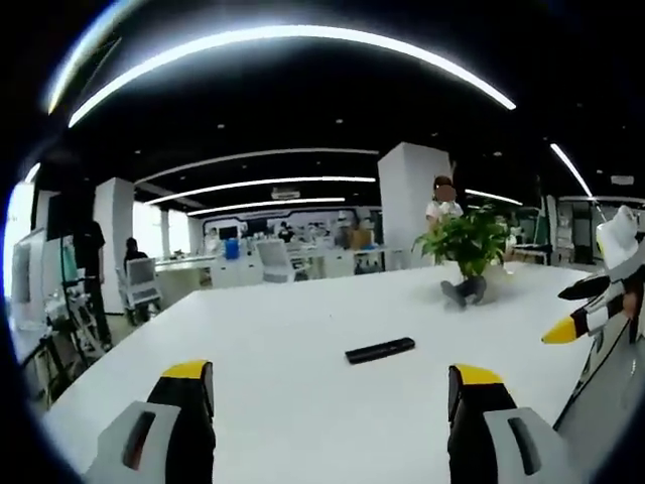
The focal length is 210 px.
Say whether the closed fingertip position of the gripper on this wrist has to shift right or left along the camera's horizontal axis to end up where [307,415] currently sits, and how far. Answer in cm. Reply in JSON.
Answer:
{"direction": "left", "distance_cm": 3.4}

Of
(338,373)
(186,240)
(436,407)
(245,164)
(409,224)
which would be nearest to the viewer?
(436,407)

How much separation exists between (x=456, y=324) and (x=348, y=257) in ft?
7.279

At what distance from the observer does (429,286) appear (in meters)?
0.849

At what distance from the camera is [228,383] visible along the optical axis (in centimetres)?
30.4

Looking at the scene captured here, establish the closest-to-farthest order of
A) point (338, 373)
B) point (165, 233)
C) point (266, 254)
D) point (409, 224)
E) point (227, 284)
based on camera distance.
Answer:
point (338, 373) < point (266, 254) < point (227, 284) < point (409, 224) < point (165, 233)

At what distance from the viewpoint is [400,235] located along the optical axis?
9.871 ft

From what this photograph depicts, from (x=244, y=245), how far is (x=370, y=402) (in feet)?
10.300

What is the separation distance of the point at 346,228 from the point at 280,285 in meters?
2.303

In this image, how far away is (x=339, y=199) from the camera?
4.648 m

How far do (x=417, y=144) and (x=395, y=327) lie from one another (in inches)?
123.59

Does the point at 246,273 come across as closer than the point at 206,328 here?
No

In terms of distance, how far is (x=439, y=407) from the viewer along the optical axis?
0.222 metres

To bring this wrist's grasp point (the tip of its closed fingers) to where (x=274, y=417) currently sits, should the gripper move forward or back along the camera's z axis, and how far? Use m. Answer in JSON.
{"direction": "forward", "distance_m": 0.110}

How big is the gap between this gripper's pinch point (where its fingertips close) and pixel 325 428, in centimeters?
19.8

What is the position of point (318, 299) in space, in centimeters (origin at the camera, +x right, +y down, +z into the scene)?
(-5.7, 15.8, 80.6)

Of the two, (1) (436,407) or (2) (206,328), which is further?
(2) (206,328)

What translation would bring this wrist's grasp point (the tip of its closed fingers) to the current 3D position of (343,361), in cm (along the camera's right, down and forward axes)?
(2.1, 15.2, 26.2)

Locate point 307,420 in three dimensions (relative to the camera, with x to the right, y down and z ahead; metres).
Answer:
(-0.036, 0.225, 0.232)

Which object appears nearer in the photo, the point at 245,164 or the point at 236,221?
the point at 245,164

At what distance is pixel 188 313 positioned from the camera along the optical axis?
67.5 centimetres

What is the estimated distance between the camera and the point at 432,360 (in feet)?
1.130

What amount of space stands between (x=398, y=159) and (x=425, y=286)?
8.454ft

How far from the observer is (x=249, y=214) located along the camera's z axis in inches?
178.11

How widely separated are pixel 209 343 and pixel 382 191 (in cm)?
345.7

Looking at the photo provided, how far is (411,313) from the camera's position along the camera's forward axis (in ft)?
1.951

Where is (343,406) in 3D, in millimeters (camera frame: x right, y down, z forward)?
(14, 218, 259)
